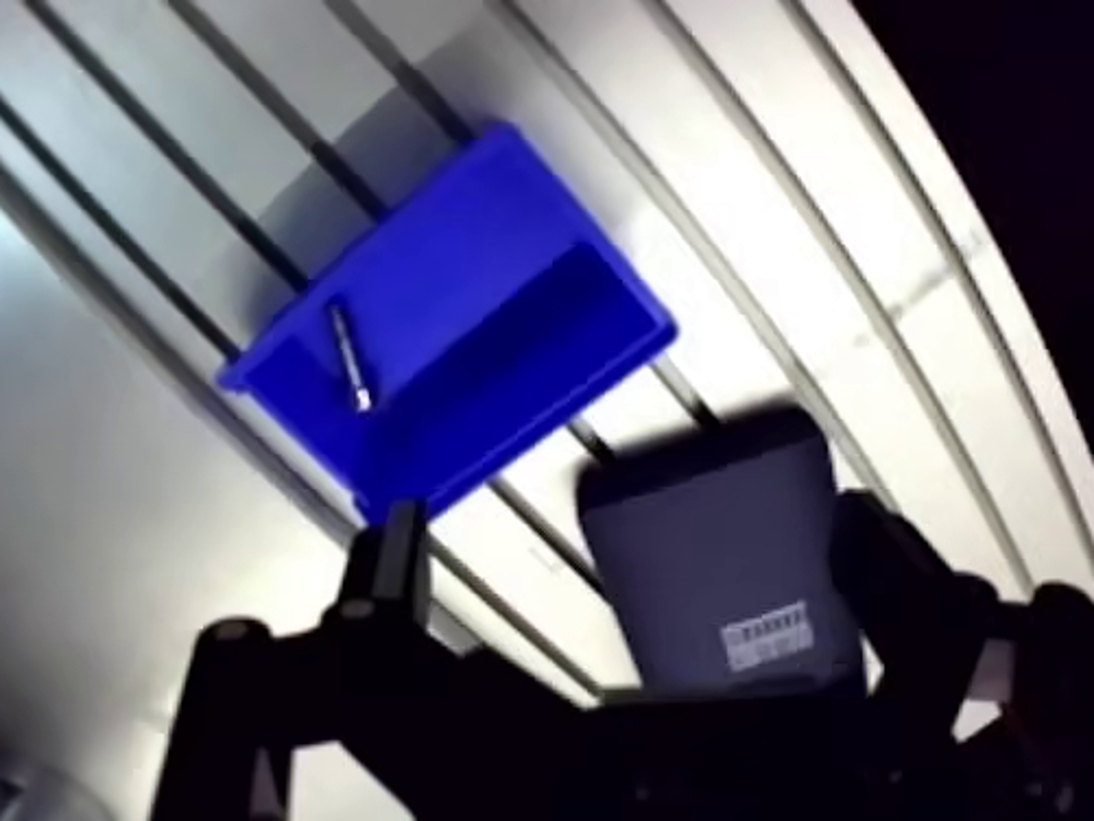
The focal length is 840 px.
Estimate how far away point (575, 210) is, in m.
0.29
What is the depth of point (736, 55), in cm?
32.4
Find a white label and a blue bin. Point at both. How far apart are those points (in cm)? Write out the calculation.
White label: pixel (769, 636), depth ≈ 44.8 cm
Blue bin: pixel (505, 311), depth ≈ 37.5 cm
Offset across the image ≈ 23.0 cm
Depth offset = 44.8 − 37.5 = 7.3 cm
Straight-line distance = √(offset across the image² + depth offset²) = √(23.0² + 7.3²) = 24.1 cm
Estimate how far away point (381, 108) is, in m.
0.34
